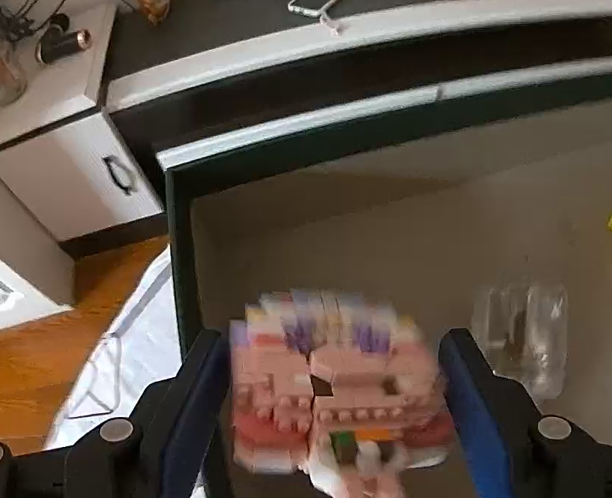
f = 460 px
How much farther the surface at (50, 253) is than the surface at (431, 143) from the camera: 32 in.
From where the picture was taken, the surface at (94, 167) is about 34 in away.
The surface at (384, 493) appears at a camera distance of 3 in.
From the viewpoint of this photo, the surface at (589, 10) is 30 in away.
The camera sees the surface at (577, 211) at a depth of 7 in.
